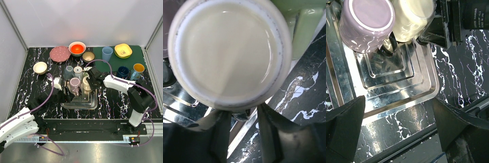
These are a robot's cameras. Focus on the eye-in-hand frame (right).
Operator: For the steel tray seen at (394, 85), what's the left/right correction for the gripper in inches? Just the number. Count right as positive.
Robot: -0.6
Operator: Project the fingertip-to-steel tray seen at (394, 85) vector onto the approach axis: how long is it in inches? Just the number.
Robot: 4.4
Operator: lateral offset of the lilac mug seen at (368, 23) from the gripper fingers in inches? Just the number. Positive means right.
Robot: -1.9
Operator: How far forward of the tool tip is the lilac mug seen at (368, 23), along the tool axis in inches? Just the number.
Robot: 4.6
